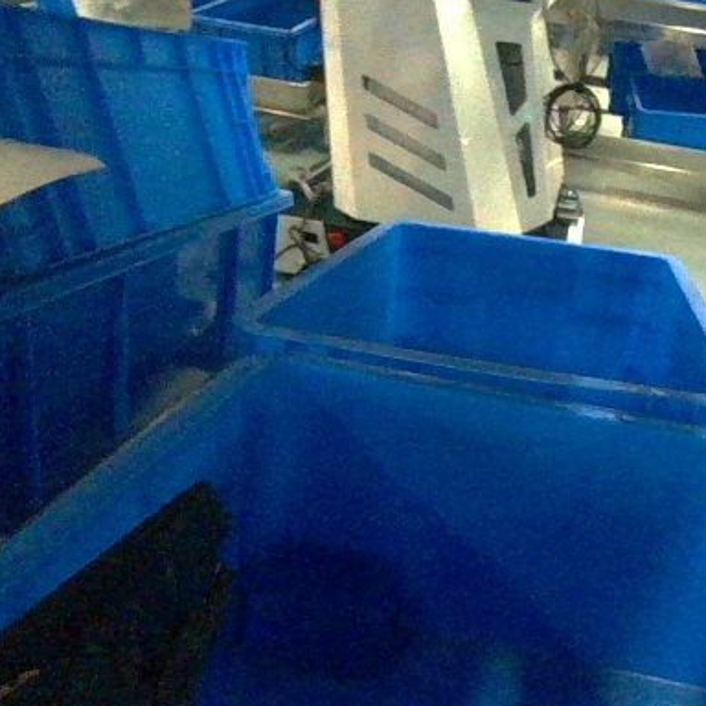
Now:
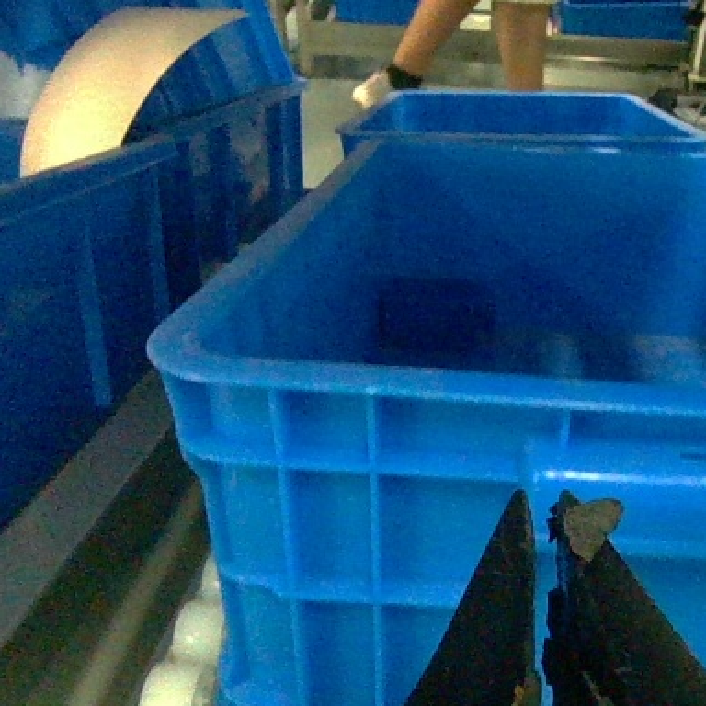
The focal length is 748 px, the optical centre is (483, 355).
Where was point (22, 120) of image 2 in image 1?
out of view
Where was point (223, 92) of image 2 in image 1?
[123, 234]
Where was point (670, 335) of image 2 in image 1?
[667, 677]
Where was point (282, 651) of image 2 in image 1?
out of view
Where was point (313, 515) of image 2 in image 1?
out of view
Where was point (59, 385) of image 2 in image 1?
out of view
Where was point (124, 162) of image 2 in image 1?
out of view
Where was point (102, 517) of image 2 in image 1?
out of view
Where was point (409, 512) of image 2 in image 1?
out of view
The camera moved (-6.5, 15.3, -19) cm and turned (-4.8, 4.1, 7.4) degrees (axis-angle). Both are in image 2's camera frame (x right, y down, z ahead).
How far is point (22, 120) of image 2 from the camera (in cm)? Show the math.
Match in image 1: out of view, so can't triangulate
Depth by eye ≈ 57.4 cm
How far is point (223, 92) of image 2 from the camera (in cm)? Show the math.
Match in image 1: (123, 234)
Lens distortion: small
With the camera's turn undone = (123, 234) rotated by (4.8, -4.1, -7.4) degrees = (31, 217)
Shift in x = 31 - 223 = -192 px
Pixels from centre = 31 - 483 = -452 px
Depth = (focal length · move right - pixels from centre · move ahead) / shift = (748 · (-6.5) - (-452) · (-19)) / (-192) = (-4862 - 8588) / (-192) = -13450 / (-192) = 70.1 cm
